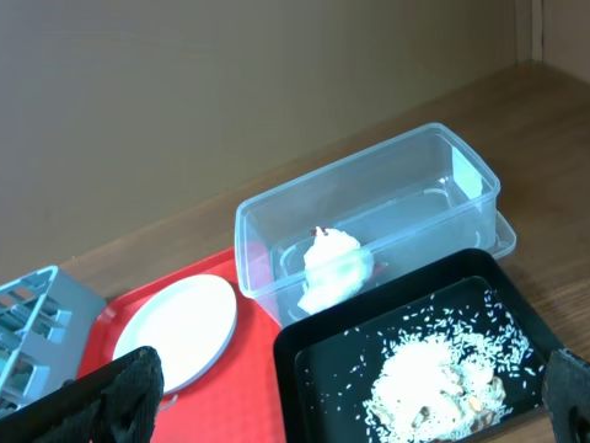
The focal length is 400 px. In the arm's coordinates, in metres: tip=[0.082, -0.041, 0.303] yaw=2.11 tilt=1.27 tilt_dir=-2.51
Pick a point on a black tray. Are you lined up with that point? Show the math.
Black tray: at (331, 357)
Spot straight below the gripper: below the image
Gap right in the image ~ -0.123 m
Gap up in the image ~ 0.184 m
Image right, in the arm's axes = (cos(yaw), sin(yaw)) = (cos(2.11), sin(2.11)) = (-0.513, 0.858)
Image up, in the arm's axes = (-sin(yaw), cos(yaw)) = (-0.858, -0.513)
Move = gap right * image right + gap up * image up = -0.123 * (-0.513, 0.858) + 0.184 * (-0.858, -0.513) = (-0.095, -0.200) m
Target = tip + move = (0.082, -0.041) + (-0.095, -0.200) = (-0.013, -0.241) m
Distance to move = sqrt((-0.095)**2 + (-0.200)**2) = 0.221 m
Lined up (within 0.02 m)? 0.221 >= 0.02, so no
